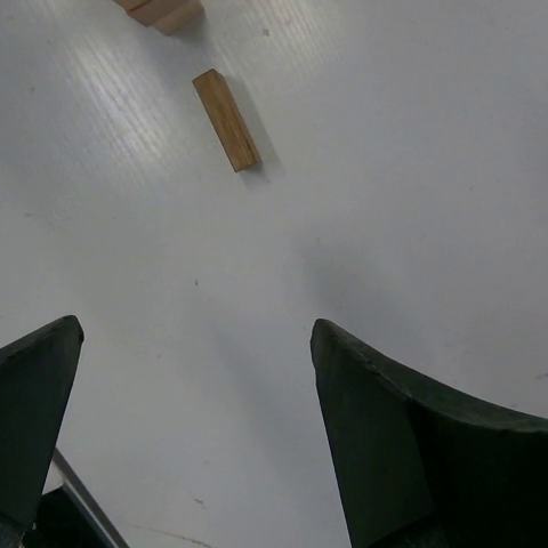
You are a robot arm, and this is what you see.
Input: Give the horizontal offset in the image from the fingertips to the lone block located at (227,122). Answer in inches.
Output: The left/right gap between the gripper fingers and the lone block located at (227,122) measures 0.6 in right.
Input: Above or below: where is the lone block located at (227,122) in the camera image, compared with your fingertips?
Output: The lone block located at (227,122) appears above the fingertips in the camera image.
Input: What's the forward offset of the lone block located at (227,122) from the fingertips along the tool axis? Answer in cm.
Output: Ignoring sideways offset, the lone block located at (227,122) is ahead of the fingertips along the approach axis by 15.3 cm.
